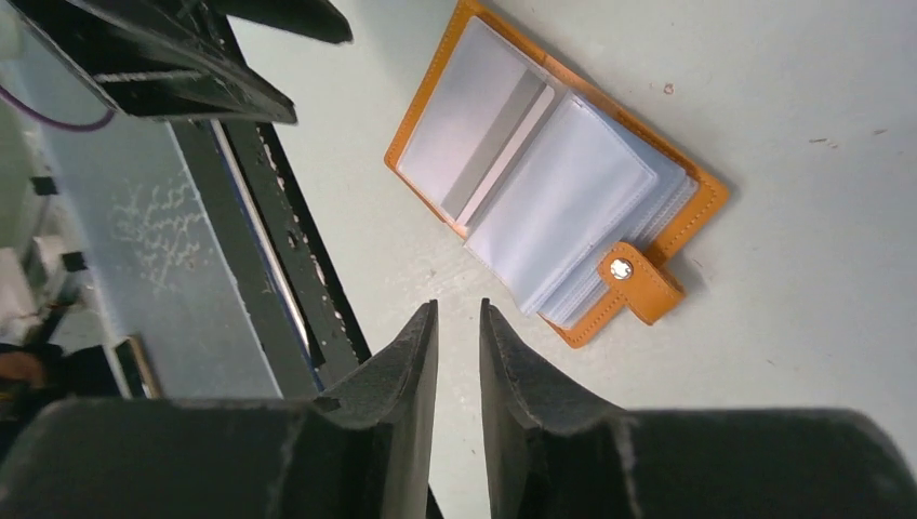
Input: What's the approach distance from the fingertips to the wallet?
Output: 7.4 centimeters
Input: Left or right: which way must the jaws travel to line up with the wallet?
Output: Right
